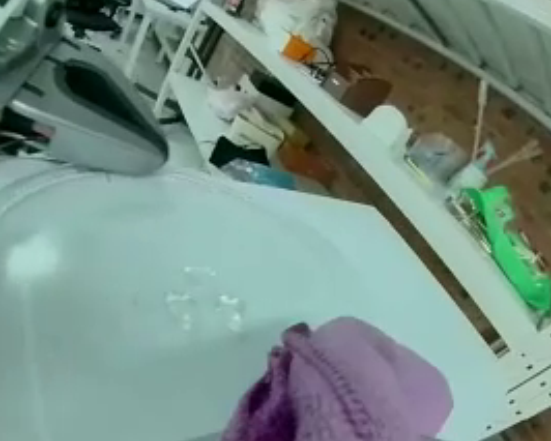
Query: What's the distance from my viewpoint to the spot at pixel (388, 201)? I need it in mm.
Result: ~1343 millimetres
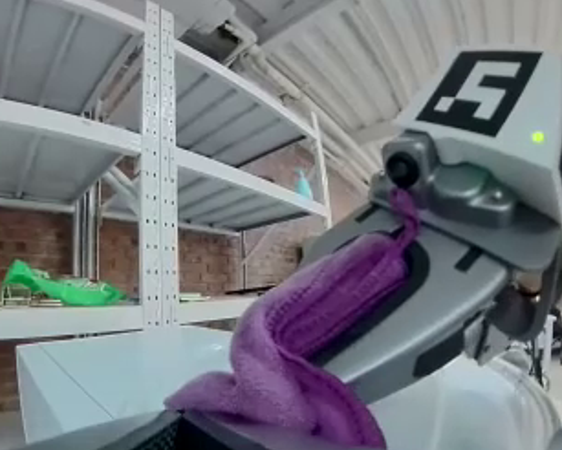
Query: What's the distance from my viewpoint to the spot at pixel (138, 103)? I need it in mm.
Result: ~1063 millimetres
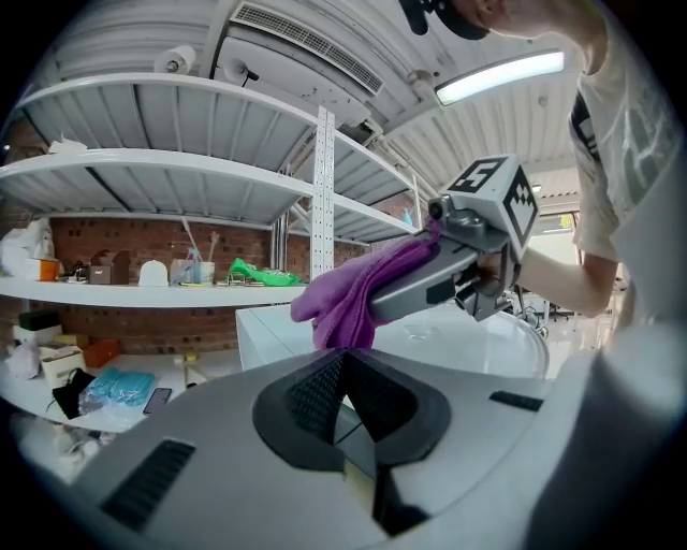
Query: What's the distance from my viewpoint to the spot at pixel (360, 264)? I need it in mm.
Result: ~135 millimetres
